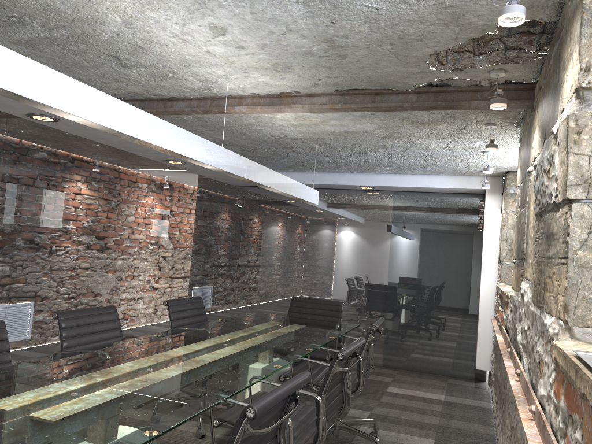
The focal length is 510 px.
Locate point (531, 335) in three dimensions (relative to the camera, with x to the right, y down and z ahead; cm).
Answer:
(91, 44, 198)

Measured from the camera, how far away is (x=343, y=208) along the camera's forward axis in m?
6.13

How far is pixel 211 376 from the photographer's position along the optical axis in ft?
6.90

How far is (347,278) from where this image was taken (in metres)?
6.05

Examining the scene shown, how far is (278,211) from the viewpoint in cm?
640

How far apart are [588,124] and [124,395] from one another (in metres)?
1.67

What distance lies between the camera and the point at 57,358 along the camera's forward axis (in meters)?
2.22

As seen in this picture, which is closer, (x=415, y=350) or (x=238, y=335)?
(x=238, y=335)

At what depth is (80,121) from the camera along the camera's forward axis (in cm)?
172

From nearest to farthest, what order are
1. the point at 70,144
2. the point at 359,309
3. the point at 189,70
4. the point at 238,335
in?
the point at 189,70, the point at 238,335, the point at 70,144, the point at 359,309

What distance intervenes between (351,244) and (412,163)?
1.52 metres

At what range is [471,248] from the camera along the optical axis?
220 inches

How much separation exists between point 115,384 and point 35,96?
1049mm

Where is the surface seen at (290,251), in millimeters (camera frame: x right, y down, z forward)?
(-68, 360, 6313)

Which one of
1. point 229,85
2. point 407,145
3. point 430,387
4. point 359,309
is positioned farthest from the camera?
point 359,309

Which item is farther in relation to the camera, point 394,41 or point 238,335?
point 238,335

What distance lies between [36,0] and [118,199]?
3.48 m

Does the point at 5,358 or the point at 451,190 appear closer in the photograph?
the point at 5,358

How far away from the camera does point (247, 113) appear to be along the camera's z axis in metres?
3.13

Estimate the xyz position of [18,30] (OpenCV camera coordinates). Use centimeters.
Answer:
(-126, -87, 233)

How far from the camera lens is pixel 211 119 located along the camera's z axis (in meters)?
3.74

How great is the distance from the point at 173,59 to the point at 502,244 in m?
3.59

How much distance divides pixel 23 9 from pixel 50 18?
11cm
